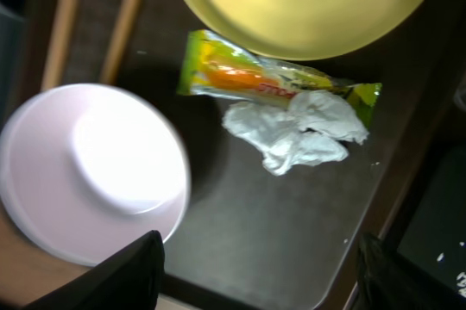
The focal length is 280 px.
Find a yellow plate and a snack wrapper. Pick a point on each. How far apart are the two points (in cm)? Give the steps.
Yellow plate: pixel (286, 29), depth ≈ 18.9 cm
Snack wrapper: pixel (229, 73), depth ≈ 19.1 cm
Gap in the image plane ≈ 4.9 cm
Depth gap = 19.1 - 18.9 = 0.2 cm
Total distance = sqrt(gap in the image plane^2 + depth gap^2) = sqrt(4.9^2 + 0.2^2) = 4.9 cm
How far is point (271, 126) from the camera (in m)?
0.19
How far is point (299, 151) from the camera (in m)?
0.19
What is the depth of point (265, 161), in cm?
20.3
